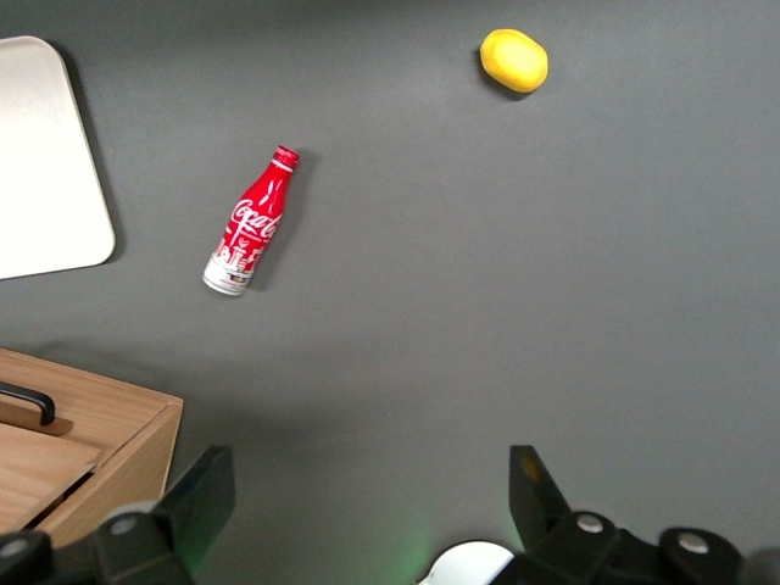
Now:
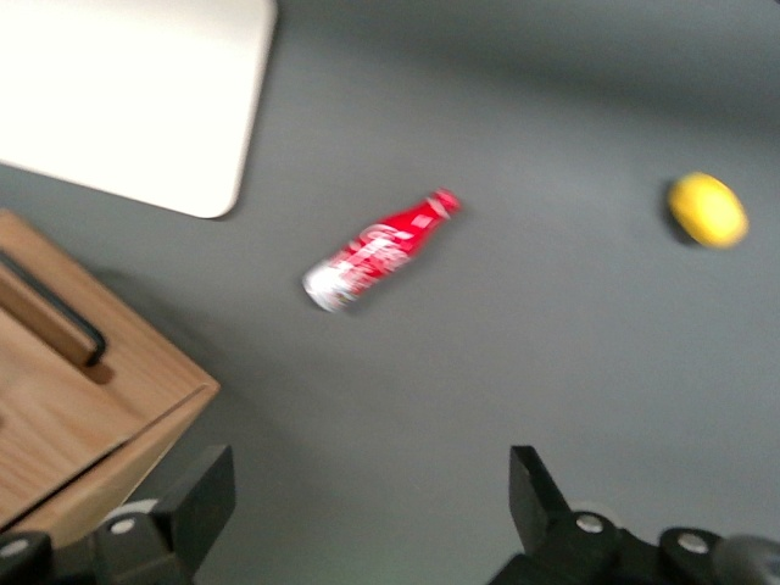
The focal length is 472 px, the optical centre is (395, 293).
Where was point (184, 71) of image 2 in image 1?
[16, 145]
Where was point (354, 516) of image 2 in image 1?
[349, 461]
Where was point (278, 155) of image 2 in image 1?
[131, 182]
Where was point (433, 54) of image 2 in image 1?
[215, 32]
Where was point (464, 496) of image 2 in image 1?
[433, 403]
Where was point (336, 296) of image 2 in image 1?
[233, 279]
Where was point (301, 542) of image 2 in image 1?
[317, 502]
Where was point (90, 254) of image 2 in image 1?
[22, 337]
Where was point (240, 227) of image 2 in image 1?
[132, 257]
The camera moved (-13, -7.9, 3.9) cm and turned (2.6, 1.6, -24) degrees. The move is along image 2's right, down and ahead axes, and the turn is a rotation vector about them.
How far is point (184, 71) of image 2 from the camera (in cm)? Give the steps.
In image 1: (16, 145)
Lens distortion: small
Without the rotation = (16, 145) rotated by (-2.6, -1.6, 24) degrees = (92, 22)
Disparity in x = 92 − 184 = -92 px
Pixels from centre = 92 − 395 = -303 px
Depth = (focal length × move right − pixels from centre × move ahead) ÷ disparity = (472 × (-13) − (-303) × 3.9) ÷ (-92) = (-6136 − (-1181.7)) ÷ (-92) = -4954.3 ÷ (-92) = 53.9 cm
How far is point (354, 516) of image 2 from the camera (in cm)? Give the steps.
In image 1: (349, 461)
Lens distortion: small
Without the rotation = (349, 461) rotated by (-2.6, -1.6, 24) degrees = (265, 449)
Disparity in x = 265 − 354 = -89 px
Pixels from centre = 265 − 395 = -130 px
Depth = (focal length × move right − pixels from centre × move ahead) ÷ disparity = (472 × (-13) − (-130) × 3.9) ÷ (-89) = (-6136 − (-507)) ÷ (-89) = -5629 ÷ (-89) = 63.2 cm
